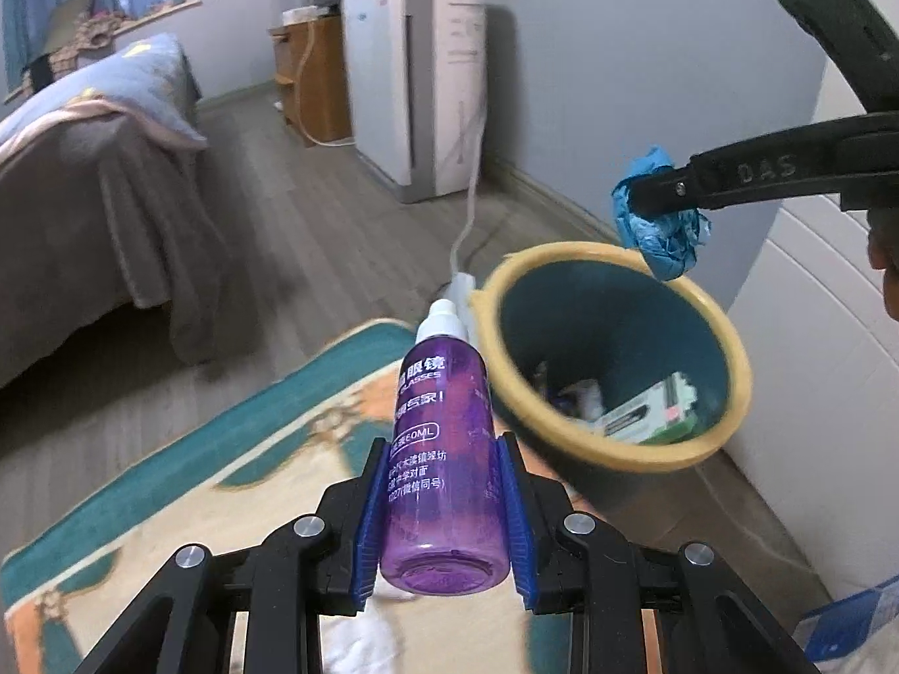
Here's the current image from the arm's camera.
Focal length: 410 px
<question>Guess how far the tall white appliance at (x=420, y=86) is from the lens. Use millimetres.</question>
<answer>around 773 millimetres</answer>
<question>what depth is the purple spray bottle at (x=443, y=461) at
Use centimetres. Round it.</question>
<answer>around 10 centimetres</answer>
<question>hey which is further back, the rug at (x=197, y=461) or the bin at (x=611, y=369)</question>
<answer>the bin</answer>
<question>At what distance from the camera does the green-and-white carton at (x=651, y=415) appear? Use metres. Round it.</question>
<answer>around 0.39 metres</answer>
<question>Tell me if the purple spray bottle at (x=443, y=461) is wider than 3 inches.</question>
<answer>nope</answer>
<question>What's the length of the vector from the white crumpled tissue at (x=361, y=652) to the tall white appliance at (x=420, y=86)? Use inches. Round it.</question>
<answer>around 38 inches</answer>
